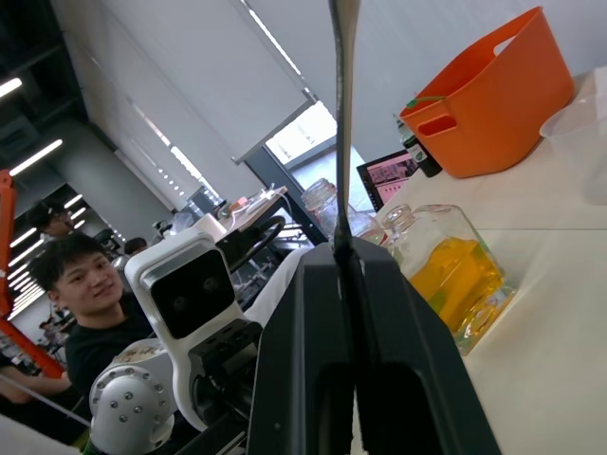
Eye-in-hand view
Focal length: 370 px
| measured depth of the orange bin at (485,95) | 50.3 centimeters |
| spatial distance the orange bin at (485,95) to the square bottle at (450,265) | 29.0 centimeters |
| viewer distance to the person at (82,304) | 93.2 centimeters |
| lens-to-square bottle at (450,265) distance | 34.4 centimeters |
